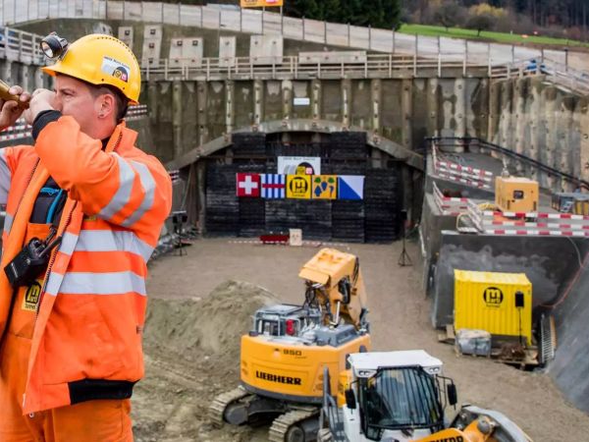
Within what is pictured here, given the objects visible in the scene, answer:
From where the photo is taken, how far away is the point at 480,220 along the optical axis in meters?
20.1

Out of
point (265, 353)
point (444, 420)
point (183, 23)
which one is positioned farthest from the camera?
point (183, 23)

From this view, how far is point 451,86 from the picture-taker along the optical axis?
3281 cm

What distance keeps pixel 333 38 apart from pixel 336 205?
989 centimetres

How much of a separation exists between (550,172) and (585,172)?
4.64ft

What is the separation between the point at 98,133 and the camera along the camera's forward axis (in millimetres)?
3646

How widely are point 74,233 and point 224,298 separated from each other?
51.3ft

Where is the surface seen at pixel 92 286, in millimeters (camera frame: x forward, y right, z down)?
(3380, -847, 274)

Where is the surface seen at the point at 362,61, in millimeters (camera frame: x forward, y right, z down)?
(35388, 2940, -6898)

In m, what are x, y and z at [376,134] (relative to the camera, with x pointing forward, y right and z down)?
(33.06, 3.30, -3.51)

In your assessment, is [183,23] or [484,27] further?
[484,27]

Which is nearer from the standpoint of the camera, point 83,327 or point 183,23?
point 83,327

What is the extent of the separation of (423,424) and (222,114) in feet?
85.1

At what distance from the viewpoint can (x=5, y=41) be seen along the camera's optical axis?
20948mm

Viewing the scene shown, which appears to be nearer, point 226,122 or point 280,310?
point 280,310

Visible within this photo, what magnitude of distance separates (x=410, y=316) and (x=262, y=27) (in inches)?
847

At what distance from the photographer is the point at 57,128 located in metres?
3.22

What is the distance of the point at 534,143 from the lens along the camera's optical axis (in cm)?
2812

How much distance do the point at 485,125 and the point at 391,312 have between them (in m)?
13.7

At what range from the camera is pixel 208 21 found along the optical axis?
127 ft

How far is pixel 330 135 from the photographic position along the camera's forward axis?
33.0m

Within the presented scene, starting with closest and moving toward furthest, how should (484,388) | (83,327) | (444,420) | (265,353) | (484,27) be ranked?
(83,327)
(444,420)
(265,353)
(484,388)
(484,27)

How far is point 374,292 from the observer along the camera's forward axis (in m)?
23.2
